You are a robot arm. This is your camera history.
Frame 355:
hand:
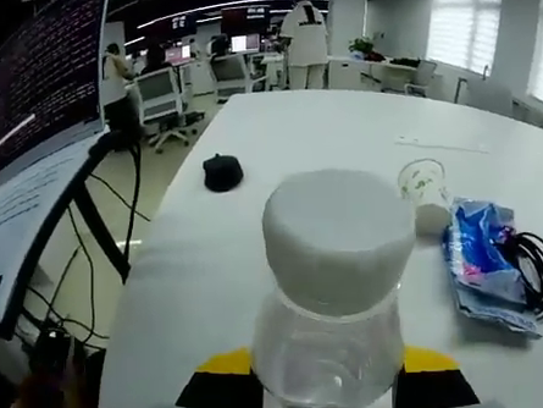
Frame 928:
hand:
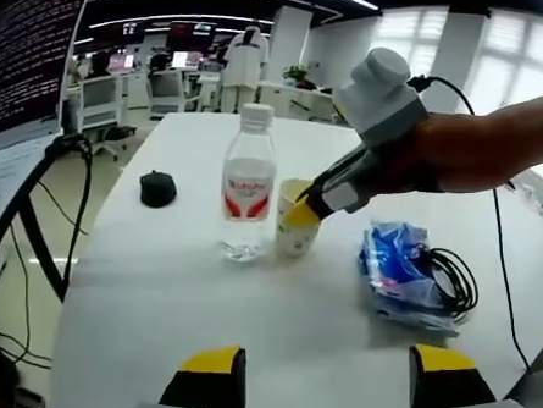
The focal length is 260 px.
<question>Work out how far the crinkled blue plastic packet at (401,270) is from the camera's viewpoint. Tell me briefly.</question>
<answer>It's 27.8 cm away.</answer>
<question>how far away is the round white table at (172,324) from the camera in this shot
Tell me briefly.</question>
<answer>I'd say 22.2 cm.</answer>
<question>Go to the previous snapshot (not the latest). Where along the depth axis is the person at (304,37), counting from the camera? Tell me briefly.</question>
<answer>It's about 230.7 cm away.</answer>
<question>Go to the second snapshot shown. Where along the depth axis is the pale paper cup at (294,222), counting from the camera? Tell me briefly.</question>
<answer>Around 25.4 cm.</answer>
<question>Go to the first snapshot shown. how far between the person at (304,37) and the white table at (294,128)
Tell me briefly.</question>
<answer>About 234.1 cm, straight-line.</answer>
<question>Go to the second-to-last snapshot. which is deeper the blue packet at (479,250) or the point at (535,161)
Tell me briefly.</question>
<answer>The point at (535,161) is further away.</answer>
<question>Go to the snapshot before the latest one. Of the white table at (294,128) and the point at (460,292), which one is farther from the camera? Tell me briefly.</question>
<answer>The white table at (294,128) is the more distant one.</answer>
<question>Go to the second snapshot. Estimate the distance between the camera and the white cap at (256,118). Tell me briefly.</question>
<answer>It's roughly 23.7 cm from the lens.</answer>
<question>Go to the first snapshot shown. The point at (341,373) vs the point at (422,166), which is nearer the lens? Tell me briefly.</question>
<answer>The point at (341,373), by the look of it.</answer>
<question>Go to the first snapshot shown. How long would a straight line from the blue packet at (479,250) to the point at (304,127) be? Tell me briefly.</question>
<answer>Just about 47.5 cm.</answer>
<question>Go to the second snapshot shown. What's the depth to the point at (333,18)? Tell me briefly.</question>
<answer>Its depth is about 517.2 cm.</answer>
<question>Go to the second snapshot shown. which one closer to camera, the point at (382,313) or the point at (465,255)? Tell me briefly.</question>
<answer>I'd say the point at (382,313).</answer>
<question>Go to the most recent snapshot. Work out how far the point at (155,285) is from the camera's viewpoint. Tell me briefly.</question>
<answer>26.0 cm or so.</answer>
